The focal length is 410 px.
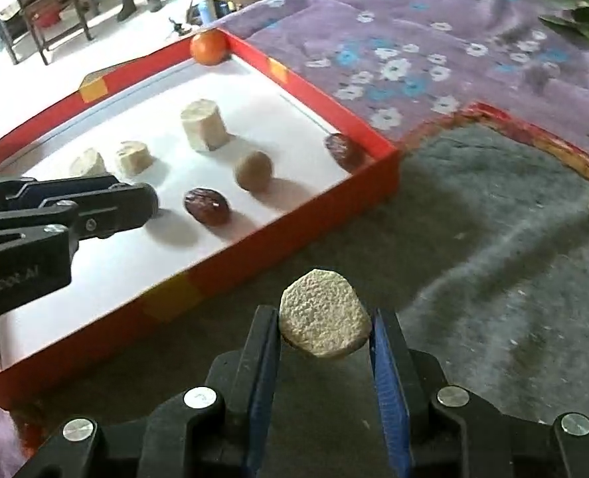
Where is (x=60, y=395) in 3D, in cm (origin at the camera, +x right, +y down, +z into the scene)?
(-12.3, 8.3, 17.9)

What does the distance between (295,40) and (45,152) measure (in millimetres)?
259

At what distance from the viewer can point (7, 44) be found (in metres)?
2.458

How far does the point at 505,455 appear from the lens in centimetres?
5.9

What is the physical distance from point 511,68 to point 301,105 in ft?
0.616

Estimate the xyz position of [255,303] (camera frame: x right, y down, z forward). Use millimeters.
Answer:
(-19, 32, 197)

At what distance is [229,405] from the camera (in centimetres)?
8.0

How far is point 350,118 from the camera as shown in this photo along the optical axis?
9.23 inches

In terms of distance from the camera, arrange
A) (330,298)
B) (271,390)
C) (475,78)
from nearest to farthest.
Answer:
(271,390)
(330,298)
(475,78)

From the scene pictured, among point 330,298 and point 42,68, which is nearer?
point 330,298

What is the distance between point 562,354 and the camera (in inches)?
6.15

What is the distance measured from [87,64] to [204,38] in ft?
7.779

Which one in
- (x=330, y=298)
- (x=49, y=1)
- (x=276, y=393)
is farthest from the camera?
(x=49, y=1)

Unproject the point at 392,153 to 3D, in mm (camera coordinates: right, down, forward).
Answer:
(51, -44, 205)

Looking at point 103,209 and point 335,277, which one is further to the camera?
point 103,209

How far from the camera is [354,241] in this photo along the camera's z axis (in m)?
0.212

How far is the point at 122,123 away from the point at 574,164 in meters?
0.341

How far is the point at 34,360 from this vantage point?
16.0 cm

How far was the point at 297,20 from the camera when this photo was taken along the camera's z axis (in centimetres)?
39.2

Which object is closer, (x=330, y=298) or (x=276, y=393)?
(x=330, y=298)

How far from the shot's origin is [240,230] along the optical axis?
0.731 feet

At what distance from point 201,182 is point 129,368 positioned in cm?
12.1

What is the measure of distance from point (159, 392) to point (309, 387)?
70 millimetres
